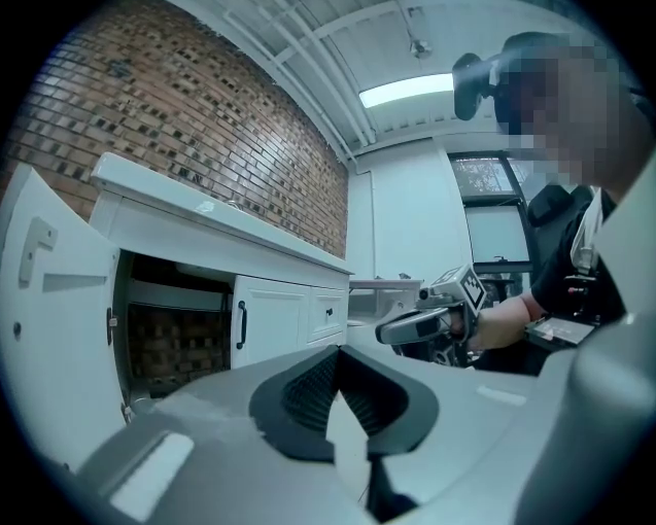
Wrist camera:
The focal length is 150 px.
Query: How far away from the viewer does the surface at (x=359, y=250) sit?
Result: 77.3 inches
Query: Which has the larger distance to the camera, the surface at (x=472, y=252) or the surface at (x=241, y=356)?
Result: the surface at (x=472, y=252)
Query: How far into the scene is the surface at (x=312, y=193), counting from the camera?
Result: 55.7 inches
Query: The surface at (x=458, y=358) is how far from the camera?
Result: 6.5 inches
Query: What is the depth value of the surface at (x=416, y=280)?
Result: 42.0 inches
